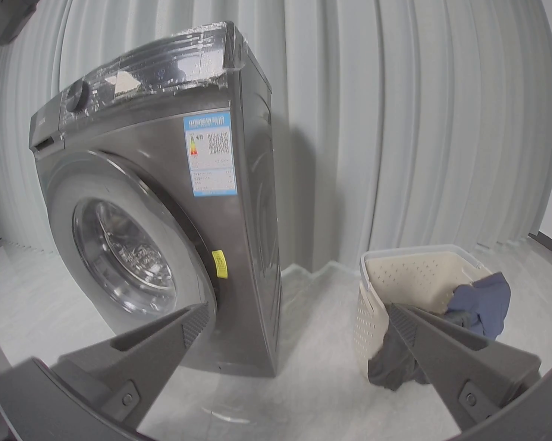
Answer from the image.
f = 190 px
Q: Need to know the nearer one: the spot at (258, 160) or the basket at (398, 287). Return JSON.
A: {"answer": "spot at (258, 160)"}
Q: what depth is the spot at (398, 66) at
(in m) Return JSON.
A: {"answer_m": 0.563}
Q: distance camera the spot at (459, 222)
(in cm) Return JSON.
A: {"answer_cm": 78.3}
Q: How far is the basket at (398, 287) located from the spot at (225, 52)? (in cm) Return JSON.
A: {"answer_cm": 75.9}
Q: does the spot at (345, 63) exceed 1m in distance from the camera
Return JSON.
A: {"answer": false}
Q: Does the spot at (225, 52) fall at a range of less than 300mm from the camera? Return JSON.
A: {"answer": true}
